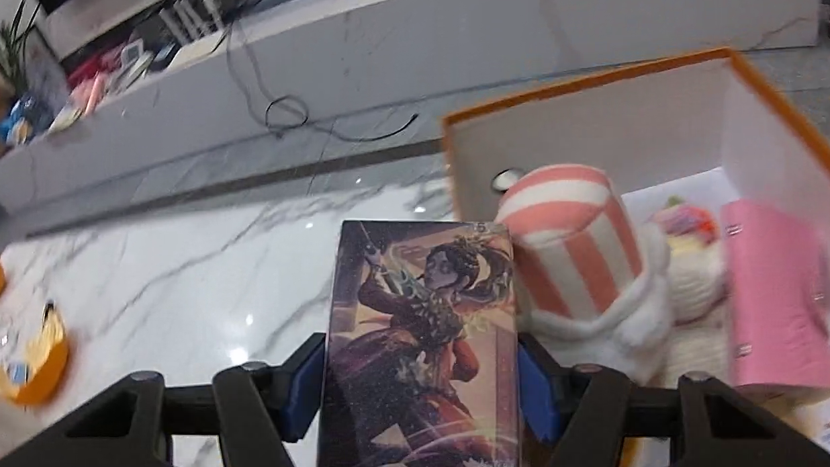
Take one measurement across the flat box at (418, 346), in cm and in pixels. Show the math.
Physical span: about 5.1 cm
Edge pixels: (327, 350), (516, 343)
Apparent span = sqrt((516 - 327)^2 + (350 - 343)^2) = 189 px
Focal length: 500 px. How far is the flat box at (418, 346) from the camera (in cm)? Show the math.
Depth = focal length * physical span / apparent span = 500 * 5.1 / 189 = 13.5 cm
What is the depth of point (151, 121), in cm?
149.6
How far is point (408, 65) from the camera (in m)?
1.286
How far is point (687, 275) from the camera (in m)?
0.226
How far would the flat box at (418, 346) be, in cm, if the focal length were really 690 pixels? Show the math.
Depth = focal length * physical span / apparent span = 690 * 5.1 / 189 = 18.6 cm
